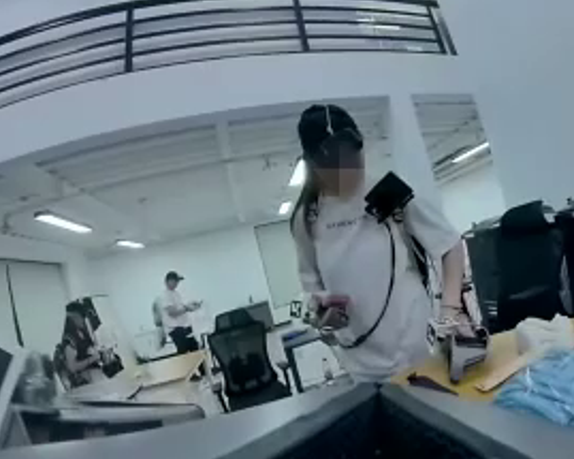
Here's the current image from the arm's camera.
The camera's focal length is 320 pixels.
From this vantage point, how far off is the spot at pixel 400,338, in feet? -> 3.0 feet
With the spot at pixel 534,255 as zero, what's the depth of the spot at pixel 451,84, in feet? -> 3.8 feet
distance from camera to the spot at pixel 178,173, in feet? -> 11.8 feet
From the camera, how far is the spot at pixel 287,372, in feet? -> 8.4 feet
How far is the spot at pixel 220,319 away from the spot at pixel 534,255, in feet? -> 8.3 feet
